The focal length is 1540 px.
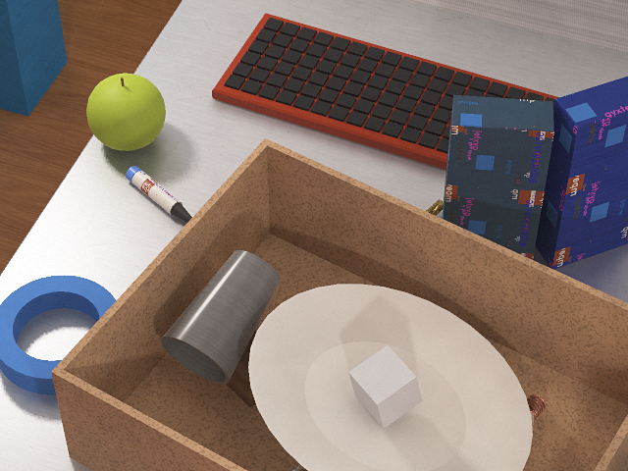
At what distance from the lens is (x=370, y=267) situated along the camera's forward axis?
138.7 centimetres

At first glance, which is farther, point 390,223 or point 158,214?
point 158,214

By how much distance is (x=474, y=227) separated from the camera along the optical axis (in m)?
1.37

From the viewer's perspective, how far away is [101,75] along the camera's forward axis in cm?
280.6

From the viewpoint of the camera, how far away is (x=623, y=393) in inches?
51.39

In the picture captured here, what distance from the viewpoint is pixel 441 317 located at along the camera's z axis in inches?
51.90

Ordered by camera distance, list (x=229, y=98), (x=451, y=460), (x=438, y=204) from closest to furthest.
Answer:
(x=451, y=460) → (x=438, y=204) → (x=229, y=98)

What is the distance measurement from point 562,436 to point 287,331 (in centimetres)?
24.9

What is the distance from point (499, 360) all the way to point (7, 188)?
4.912 feet

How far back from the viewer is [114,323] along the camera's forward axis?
4.053 ft

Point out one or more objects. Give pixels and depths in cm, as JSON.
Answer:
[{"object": "cup", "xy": [223, 318], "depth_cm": 125.1}, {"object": "block", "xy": [386, 387], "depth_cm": 119.8}]

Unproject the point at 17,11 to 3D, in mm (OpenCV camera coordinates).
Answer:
(-496, -375, 2577)

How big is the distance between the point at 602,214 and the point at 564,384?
163mm

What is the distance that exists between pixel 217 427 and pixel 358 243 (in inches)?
8.27

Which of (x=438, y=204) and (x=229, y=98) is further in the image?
(x=229, y=98)

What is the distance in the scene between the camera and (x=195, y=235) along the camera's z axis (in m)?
1.30

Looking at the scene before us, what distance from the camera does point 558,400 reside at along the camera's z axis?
51.80 inches

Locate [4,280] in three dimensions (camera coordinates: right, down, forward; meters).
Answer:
(-0.282, 0.041, 1.406)
